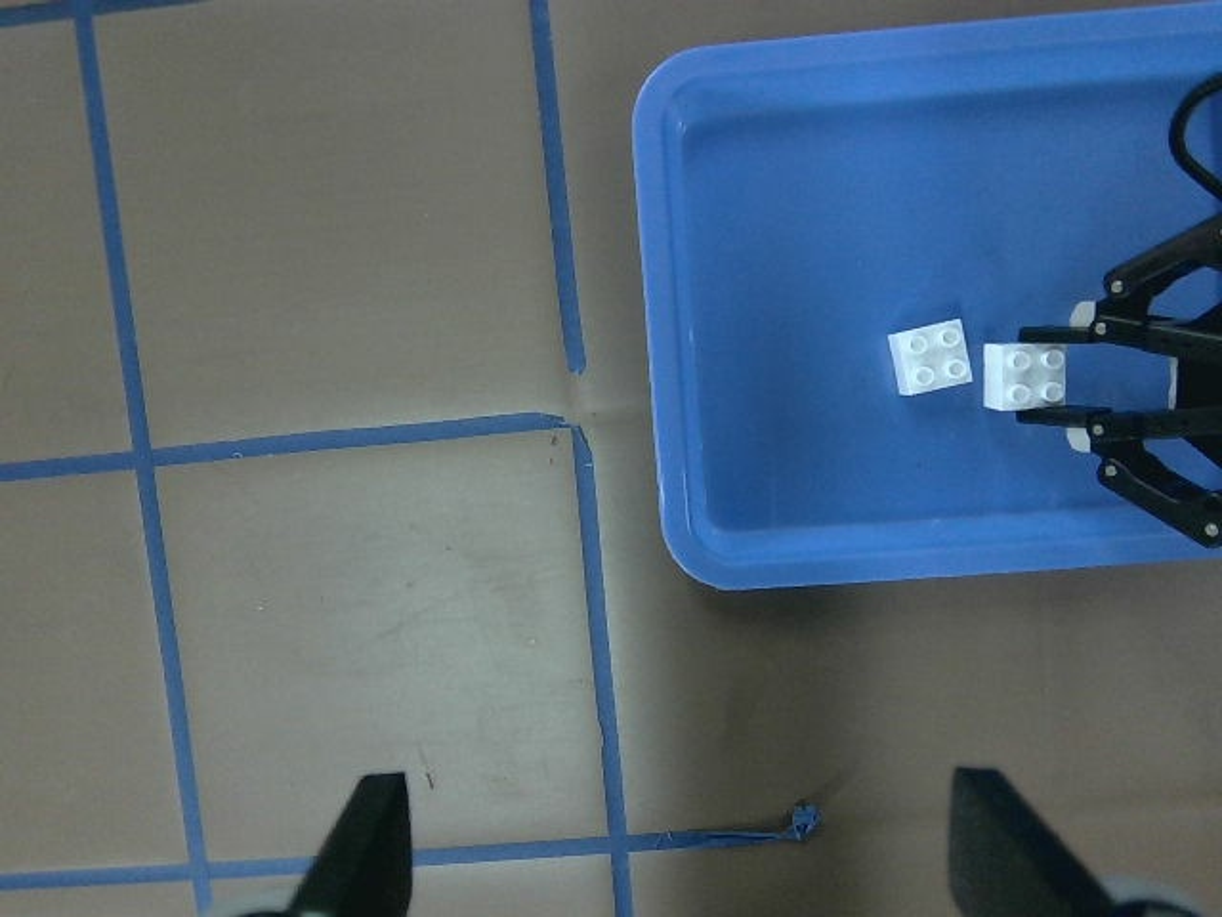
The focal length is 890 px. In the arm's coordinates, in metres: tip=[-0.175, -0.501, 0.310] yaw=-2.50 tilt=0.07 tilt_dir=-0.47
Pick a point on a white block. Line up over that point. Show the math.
White block: at (930, 362)
Spot straight below the gripper: (663, 546)
Error right in the image ≈ 0.135 m
Error up in the image ≈ 0.089 m
Image right, in the arm's axes = (cos(yaw), sin(yaw)) = (cos(-2.50), sin(-2.50)) = (-0.801, -0.598)
Image up, in the arm's axes = (-sin(yaw), cos(yaw)) = (0.598, -0.801)
Move = error right × image right + error up × image up = 0.135 × (-0.801, -0.598) + 0.089 × (0.598, -0.801) = (-0.055, -0.152) m
New position = tip + move = (-0.175, -0.501) + (-0.055, -0.152) = (-0.230, -0.653) m
Distance to move = √((-0.055)² + (-0.152)²) = 0.162 m
Lined up before the move (within 0.02 m)? 0.162 ≥ 0.02, so no
